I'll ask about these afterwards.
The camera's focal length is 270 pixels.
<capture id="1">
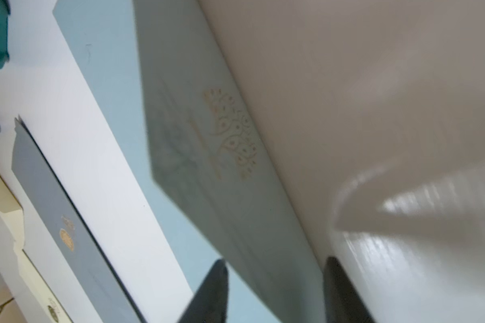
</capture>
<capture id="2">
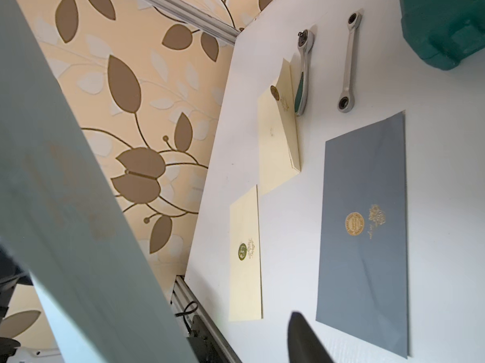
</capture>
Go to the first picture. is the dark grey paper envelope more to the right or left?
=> left
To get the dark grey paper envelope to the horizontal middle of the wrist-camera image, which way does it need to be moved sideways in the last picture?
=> left
